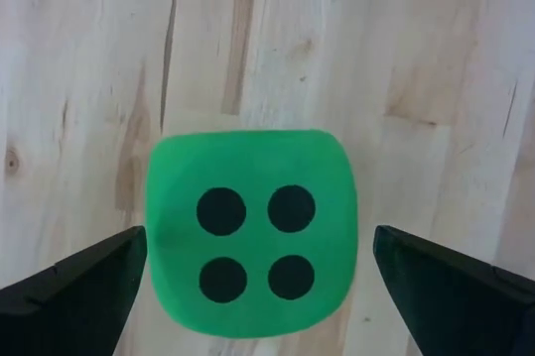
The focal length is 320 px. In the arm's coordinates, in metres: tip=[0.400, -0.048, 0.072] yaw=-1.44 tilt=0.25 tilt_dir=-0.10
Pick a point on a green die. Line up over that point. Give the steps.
Green die: at (248, 241)
Where the gripper would land: (262, 237)
Gap right in the image ~ -0.005 m
Gap up in the image ~ 0.000 m
Image right, in the arm's axes = (cos(yaw), sin(yaw)) = (cos(-1.44), sin(-1.44)) = (0.130, -0.991)
Image up, in the arm's axes = (-sin(yaw), cos(yaw)) = (0.991, 0.130)
Move = gap right * image right + gap up * image up = -0.005 * (0.130, -0.991) + 0.000 * (0.991, 0.130) = (-0.001, 0.005) m
Target = tip + move = (0.400, -0.048) + (-0.001, 0.005) = (0.399, -0.043) m
Distance to move = sqrt((-0.001)**2 + 0.005**2) = 0.005 m
Lined up before moving (within 0.02 m)? 0.005 < 0.02, so yes
